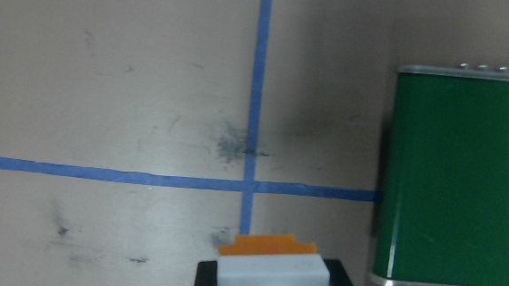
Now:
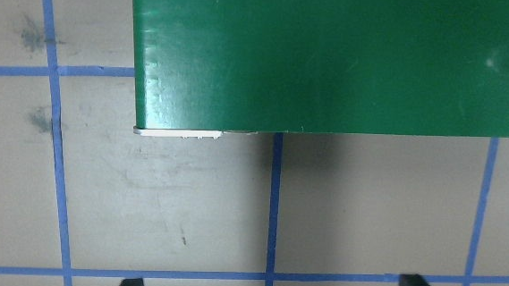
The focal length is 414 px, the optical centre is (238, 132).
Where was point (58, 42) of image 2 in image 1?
[260, 154]
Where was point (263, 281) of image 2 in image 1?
out of view
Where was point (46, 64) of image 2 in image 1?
[241, 178]
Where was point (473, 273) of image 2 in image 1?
out of view
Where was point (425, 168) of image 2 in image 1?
out of view
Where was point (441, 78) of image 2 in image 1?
out of view
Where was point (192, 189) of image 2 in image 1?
out of view
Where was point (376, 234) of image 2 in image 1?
out of view
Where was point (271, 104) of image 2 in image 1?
out of view
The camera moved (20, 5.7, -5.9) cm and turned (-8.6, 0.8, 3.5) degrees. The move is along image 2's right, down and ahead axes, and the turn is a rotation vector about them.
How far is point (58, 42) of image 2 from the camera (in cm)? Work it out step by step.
In image 1: (260, 154)
Lens distortion: small
With the camera's turn undone = (260, 154) rotated by (8.6, -0.8, -3.5) degrees = (254, 91)
Disparity in x = 254 - 58 = 196 px
Pixels from centre = 254 - 238 = 16 px
Depth = (focal length × move right - pixels from centre × move ahead) / disparity = (414 × 20 - 16 × (-5.9)) / 196 = (8280 - (-94.4)) / 196 = 8374.4 / 196 = 42.7 cm
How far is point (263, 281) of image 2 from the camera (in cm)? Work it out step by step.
In image 1: out of view, so can't triangulate
Estimated depth ≈ 49.7 cm
